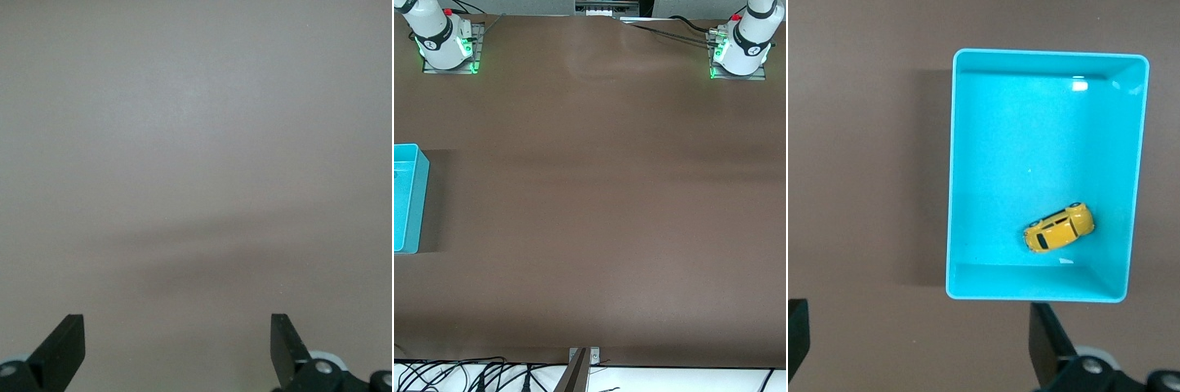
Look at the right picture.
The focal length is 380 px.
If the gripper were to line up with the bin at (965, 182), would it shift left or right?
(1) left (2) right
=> 2
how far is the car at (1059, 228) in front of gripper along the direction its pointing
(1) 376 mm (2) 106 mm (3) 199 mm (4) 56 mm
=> 1
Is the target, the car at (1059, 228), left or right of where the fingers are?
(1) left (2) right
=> 2
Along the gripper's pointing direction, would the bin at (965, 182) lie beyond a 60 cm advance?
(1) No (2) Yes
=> 1
